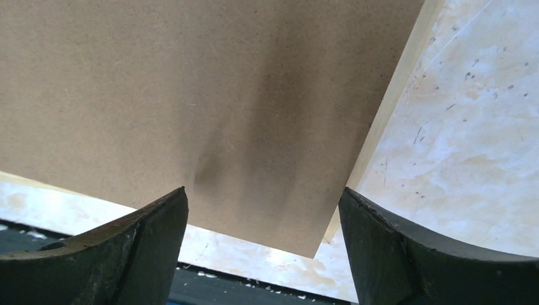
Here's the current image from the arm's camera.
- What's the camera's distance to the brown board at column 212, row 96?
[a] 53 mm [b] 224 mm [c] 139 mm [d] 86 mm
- [c] 139 mm
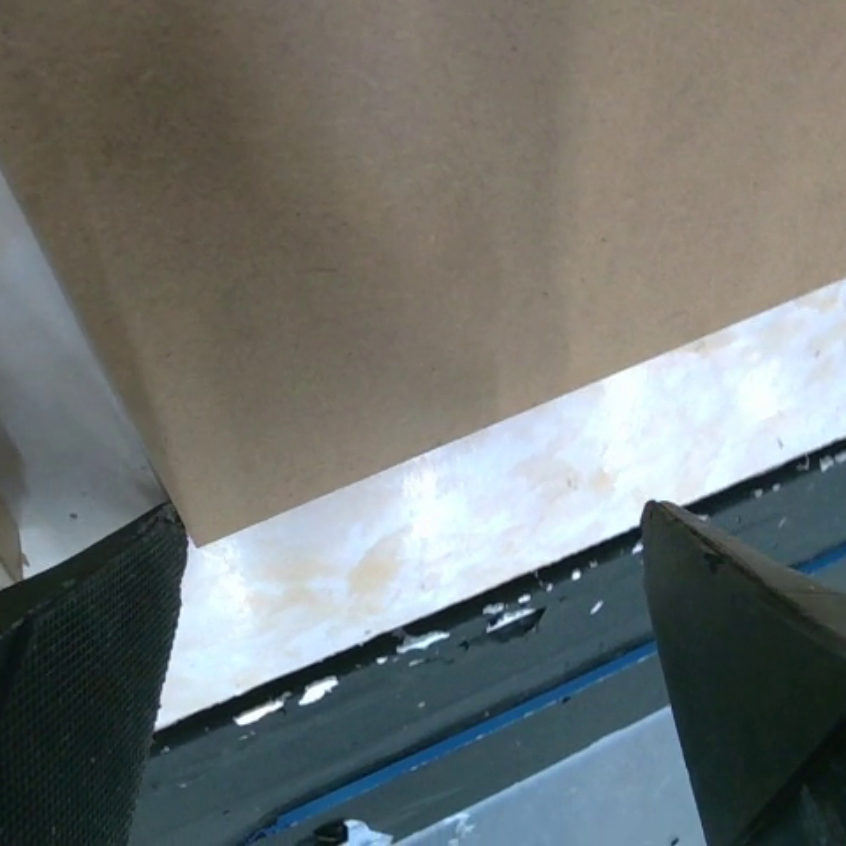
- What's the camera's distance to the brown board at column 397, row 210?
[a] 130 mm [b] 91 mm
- [a] 130 mm
